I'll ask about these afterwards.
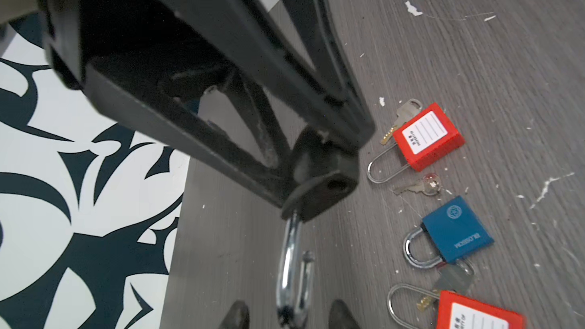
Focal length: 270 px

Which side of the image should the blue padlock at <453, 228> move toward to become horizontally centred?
left
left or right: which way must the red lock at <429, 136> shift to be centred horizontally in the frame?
left
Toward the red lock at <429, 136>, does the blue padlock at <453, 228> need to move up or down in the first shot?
up
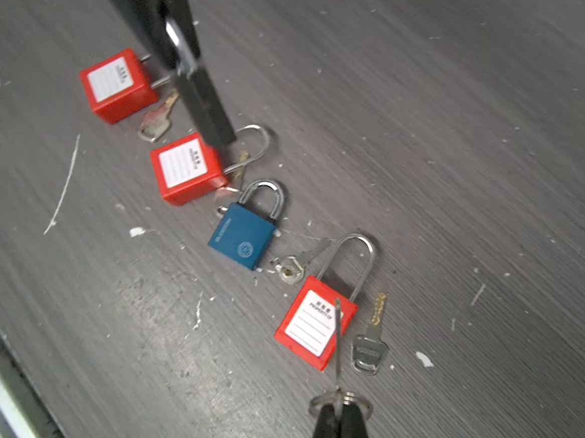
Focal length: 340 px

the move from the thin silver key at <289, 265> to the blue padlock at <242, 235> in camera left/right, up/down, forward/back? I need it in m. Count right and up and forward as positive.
[-0.032, 0.020, -0.007]
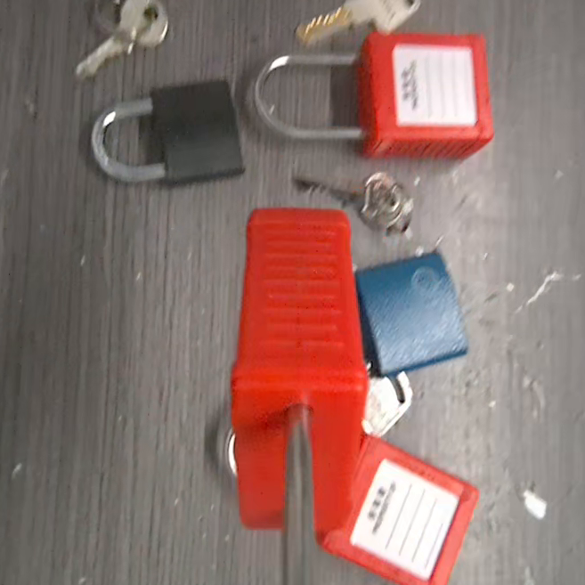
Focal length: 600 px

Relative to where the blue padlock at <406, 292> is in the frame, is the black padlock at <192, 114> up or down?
up
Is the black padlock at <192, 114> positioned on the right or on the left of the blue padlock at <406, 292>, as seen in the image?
left
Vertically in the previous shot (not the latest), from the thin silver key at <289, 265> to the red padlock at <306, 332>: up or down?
down
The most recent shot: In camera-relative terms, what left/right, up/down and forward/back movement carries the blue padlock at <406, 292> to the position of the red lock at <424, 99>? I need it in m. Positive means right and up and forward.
[0.007, 0.065, 0.002]
